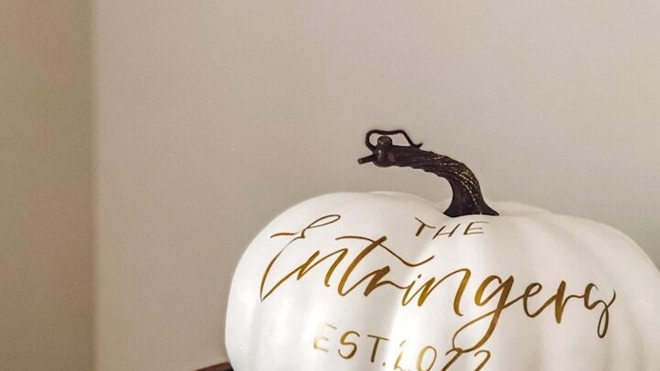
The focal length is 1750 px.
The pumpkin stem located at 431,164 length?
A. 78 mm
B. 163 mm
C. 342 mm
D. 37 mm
A.
